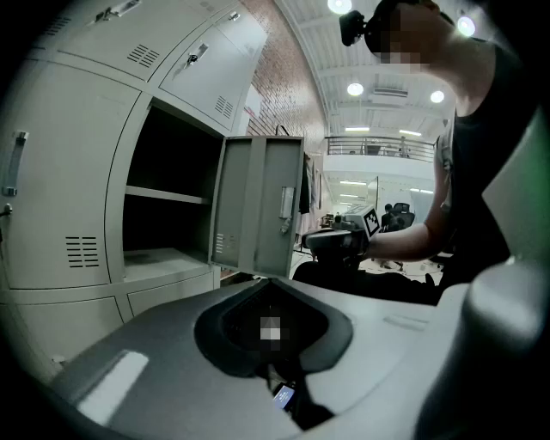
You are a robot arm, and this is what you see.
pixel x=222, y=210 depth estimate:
15.9 inches
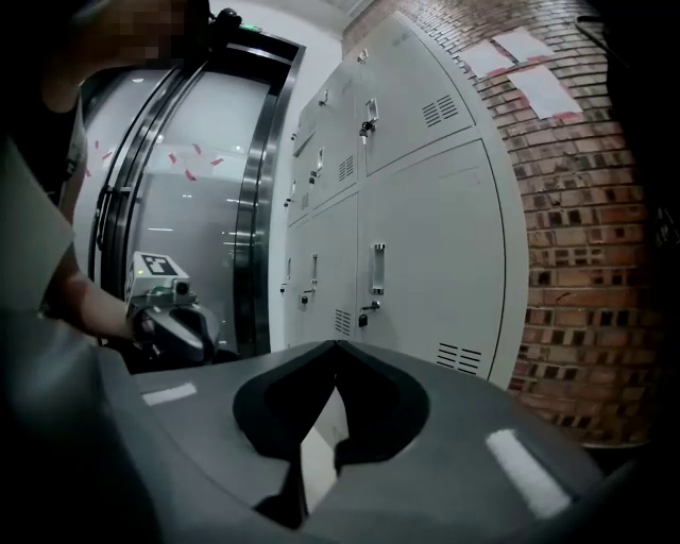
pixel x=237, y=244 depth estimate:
34.9 inches
